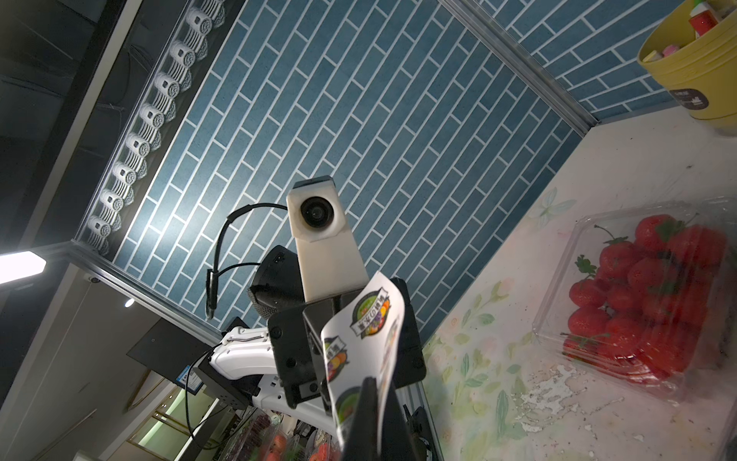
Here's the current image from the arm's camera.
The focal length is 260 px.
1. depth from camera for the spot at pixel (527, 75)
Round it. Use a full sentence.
The range from the camera to the spot at pixel (527, 75) is 63 cm.
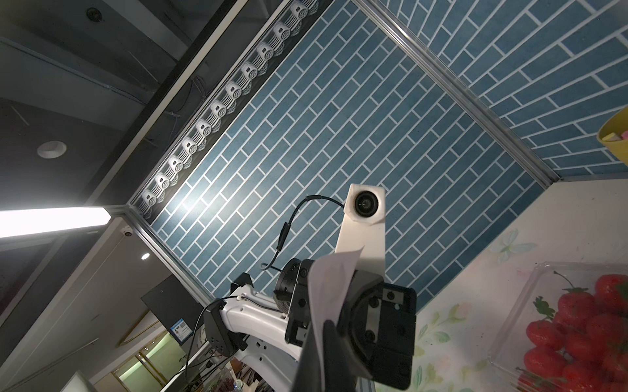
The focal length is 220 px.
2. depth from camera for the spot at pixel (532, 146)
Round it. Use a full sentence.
The range from the camera to the spot at pixel (532, 146) is 61 cm.
